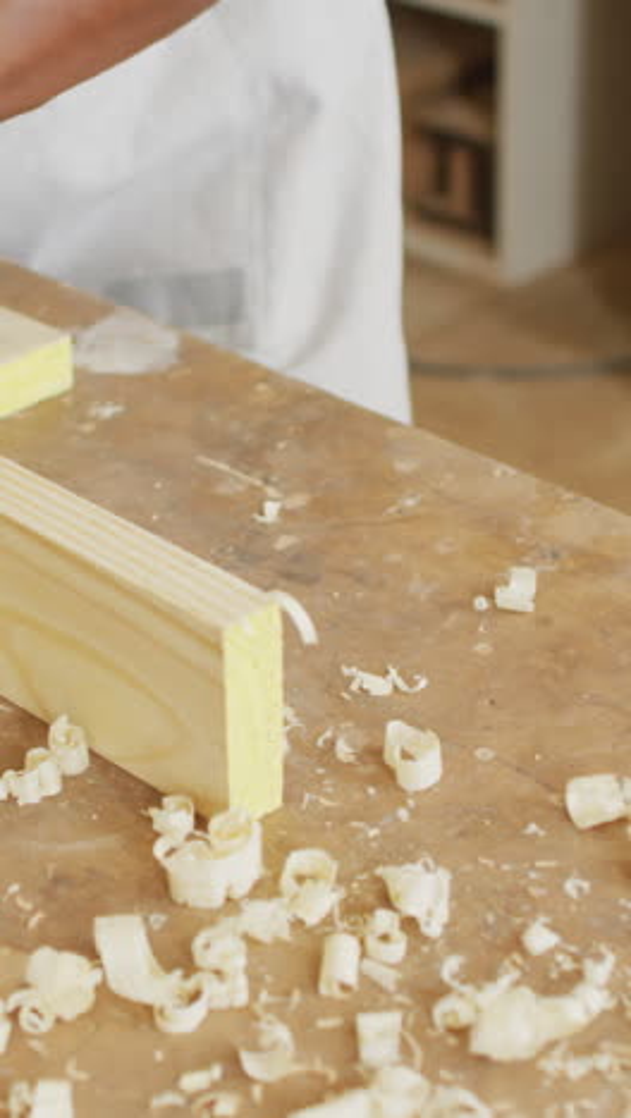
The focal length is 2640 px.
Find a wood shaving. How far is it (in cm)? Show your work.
Pixel: (381, 682)
Edge pixels: (342, 674), (424, 686)
Apparent size = sqrt((424 - 342)^2 + (686 - 674)^2) = 83 px
Actual size: about 4.4 cm
Depth = focal length * actual size / apparent size = 2640 * 4.4 / 83 = 140.0 cm
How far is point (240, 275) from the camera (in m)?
1.84
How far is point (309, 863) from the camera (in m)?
1.33
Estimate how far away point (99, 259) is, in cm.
183.2
